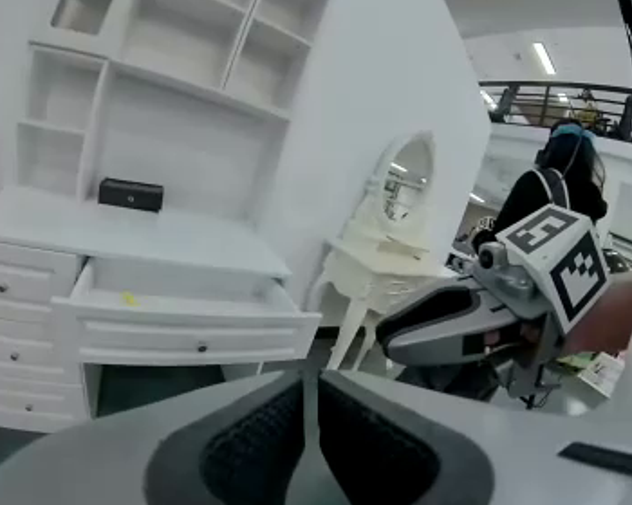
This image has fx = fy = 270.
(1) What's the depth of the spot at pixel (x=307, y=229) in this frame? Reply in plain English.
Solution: The camera sees the spot at pixel (x=307, y=229) at a depth of 1.51 meters.
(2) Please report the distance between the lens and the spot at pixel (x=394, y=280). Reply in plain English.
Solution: From the look of it, the spot at pixel (x=394, y=280) is 1.35 meters from the camera.
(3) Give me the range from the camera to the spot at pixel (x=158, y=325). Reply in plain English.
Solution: The spot at pixel (x=158, y=325) sits 0.49 meters from the camera.
